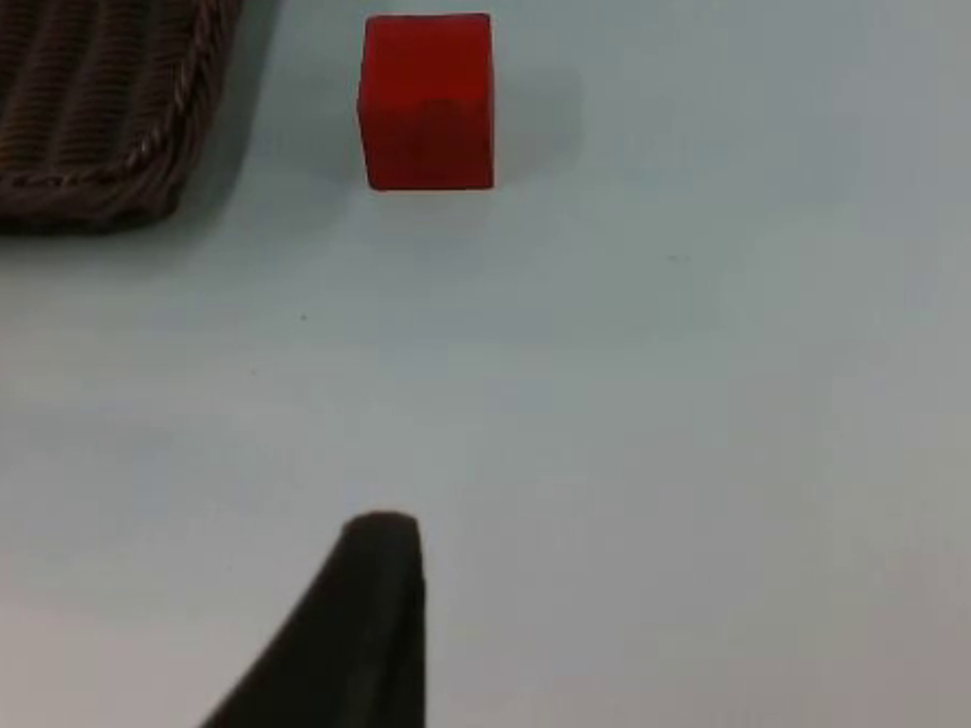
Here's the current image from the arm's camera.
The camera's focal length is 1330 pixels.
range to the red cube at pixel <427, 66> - 49.3 cm
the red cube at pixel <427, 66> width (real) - 4.8 cm
